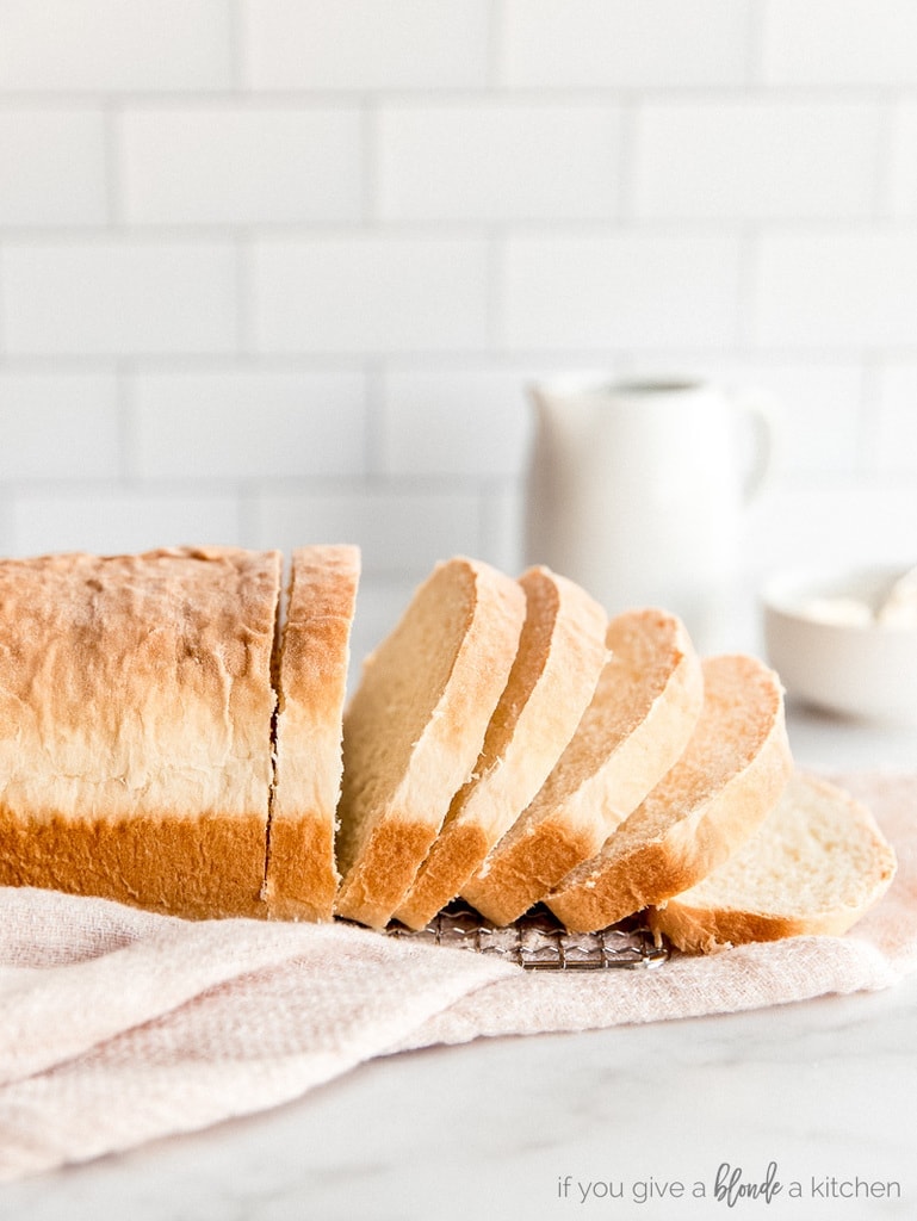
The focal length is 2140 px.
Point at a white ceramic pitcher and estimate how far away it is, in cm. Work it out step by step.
Position in the image: (646, 493)
Edge pixels: (588, 379), (719, 646)
Apparent size = sqrt((719 - 588)**2 + (646 - 379)**2) = 297 px
Actual size ~ 11.7 cm
Distance from the camera = focal length * actual size / apparent size = 2140 * 11.7 / 297 = 84.3 cm
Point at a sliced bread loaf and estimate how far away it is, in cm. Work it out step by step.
Position in the image: (309, 732)
Edge pixels: (295, 916), (323, 550)
Apparent size = sqrt((323 - 295)**2 + (916 - 550)**2) = 367 px
Actual size ~ 10.8 cm
Distance from the camera = focal length * actual size / apparent size = 2140 * 10.8 / 367 = 63.0 cm
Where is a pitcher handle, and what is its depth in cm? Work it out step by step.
Position in the image: (760, 437)
Edge pixels: (756, 388), (758, 494)
Apparent size = sqrt((758 - 756)**2 + (494 - 388)**2) = 106 px
Actual size ~ 4.3 cm
Distance from the camera = focal length * actual size / apparent size = 2140 * 4.3 / 106 = 86.8 cm
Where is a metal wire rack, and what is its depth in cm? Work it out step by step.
Position in the image: (540, 940)
Edge pixels: (389, 925), (667, 953)
Apparent size = sqrt((667 - 389)**2 + (953 - 925)**2) = 279 px
Actual size ~ 8.4 cm
Distance from the camera = focal length * actual size / apparent size = 2140 * 8.4 / 279 = 64.4 cm
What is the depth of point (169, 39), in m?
0.876
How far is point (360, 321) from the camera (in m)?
0.925
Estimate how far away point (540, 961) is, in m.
0.631
